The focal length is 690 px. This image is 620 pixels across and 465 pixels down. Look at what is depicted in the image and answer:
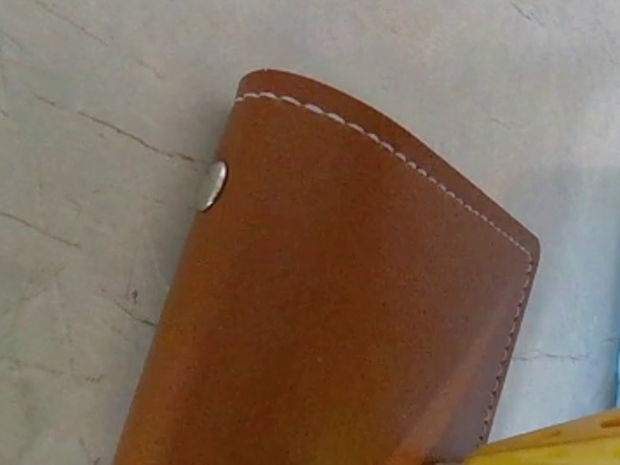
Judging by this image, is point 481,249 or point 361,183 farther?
point 481,249

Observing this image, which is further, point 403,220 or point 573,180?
point 573,180

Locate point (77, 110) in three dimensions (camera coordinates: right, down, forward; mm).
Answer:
(-27, -14, 82)

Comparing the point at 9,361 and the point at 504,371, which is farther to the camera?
the point at 504,371

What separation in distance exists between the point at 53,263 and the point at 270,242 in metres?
0.026

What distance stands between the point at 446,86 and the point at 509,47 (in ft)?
0.093

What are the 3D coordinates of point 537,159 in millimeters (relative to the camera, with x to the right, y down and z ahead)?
(56, -18, 170)

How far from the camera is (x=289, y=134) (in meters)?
0.085

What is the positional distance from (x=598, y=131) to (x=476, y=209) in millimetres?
108

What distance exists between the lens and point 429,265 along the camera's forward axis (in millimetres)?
102

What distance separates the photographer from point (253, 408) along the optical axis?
0.084 m

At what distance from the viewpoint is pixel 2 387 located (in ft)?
0.251

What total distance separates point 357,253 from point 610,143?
14.3 cm

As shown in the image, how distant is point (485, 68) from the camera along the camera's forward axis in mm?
150

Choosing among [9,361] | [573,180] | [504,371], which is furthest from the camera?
[573,180]

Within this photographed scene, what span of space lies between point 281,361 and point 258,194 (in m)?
0.021

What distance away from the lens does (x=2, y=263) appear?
76 millimetres

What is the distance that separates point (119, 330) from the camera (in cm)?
8.7

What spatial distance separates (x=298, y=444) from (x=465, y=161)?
7.9 centimetres

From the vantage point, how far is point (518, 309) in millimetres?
124

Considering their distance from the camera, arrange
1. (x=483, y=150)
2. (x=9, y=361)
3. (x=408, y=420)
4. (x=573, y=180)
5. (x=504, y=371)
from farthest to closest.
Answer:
(x=573, y=180) > (x=483, y=150) > (x=504, y=371) > (x=408, y=420) > (x=9, y=361)

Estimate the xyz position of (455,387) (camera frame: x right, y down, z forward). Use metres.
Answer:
(0.024, 0.026, 0.112)

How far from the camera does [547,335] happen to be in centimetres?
18.0
